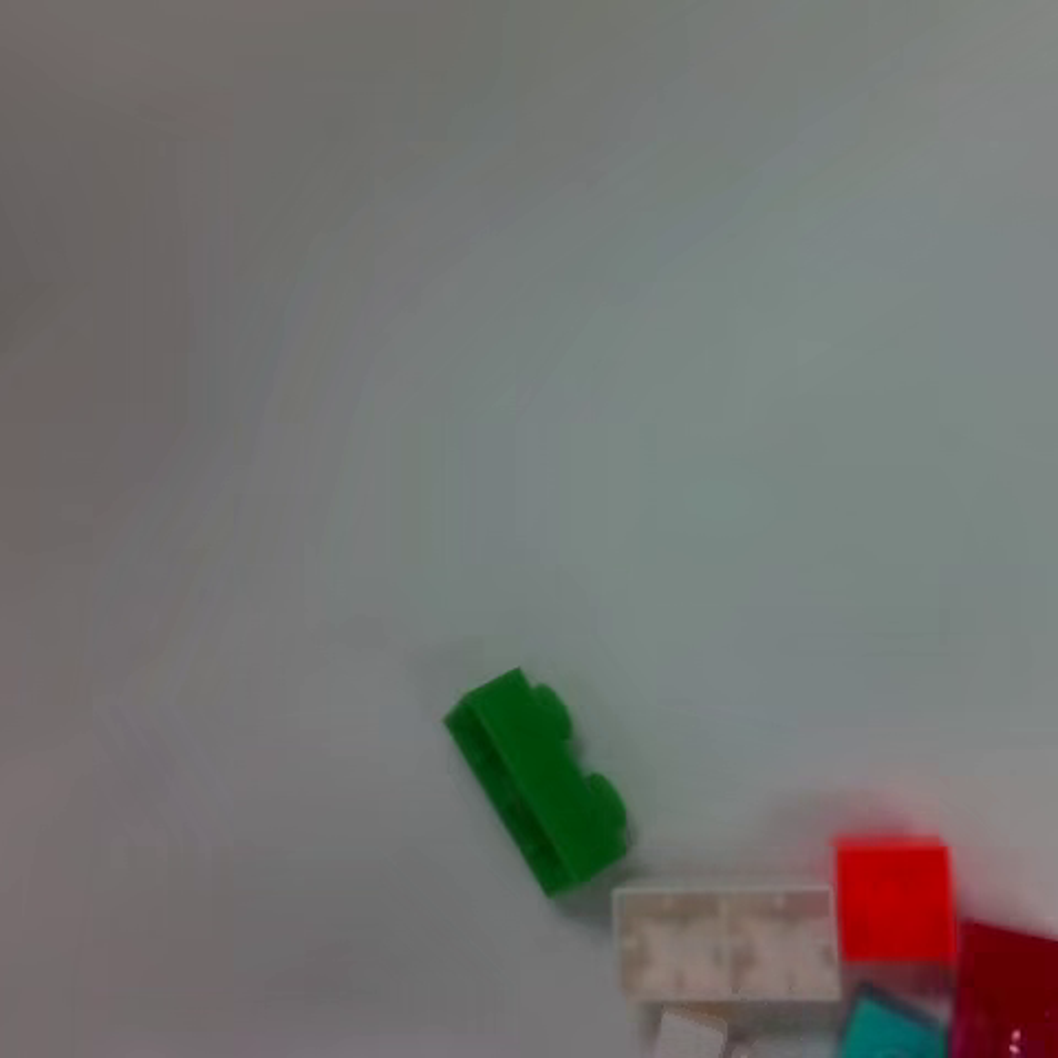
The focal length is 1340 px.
(1) Putting the white block at (724, 942) into the spot the red block at (898, 900) currently occupies means moving it which way in the image, right or left?
A) right B) left
Solution: A
(2) Should a person facing the camera turn right to look at the red block at (898, 900)?
A) yes B) no
Solution: B
(3) Which of the white block at (724, 942) or the green block at (541, 776) would a right-to-left scan of the image pass over first?
A) the green block B) the white block
Solution: B
